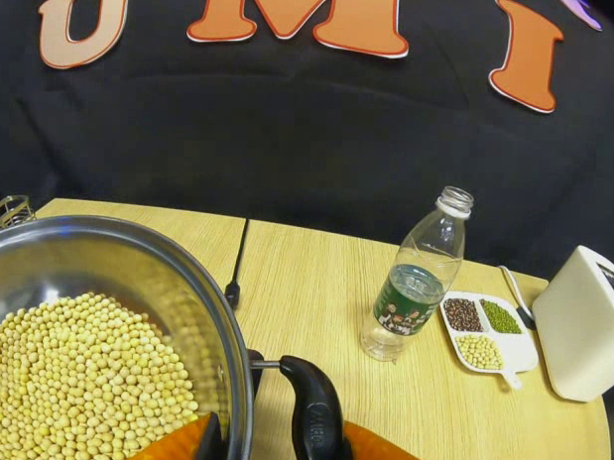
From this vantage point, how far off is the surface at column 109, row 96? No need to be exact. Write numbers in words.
four hundred sixty-two millimetres
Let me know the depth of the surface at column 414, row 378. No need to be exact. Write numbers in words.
three hundred eleven millimetres
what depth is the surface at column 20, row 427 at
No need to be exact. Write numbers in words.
ninety-three millimetres
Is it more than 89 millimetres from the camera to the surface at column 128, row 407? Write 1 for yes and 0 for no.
1
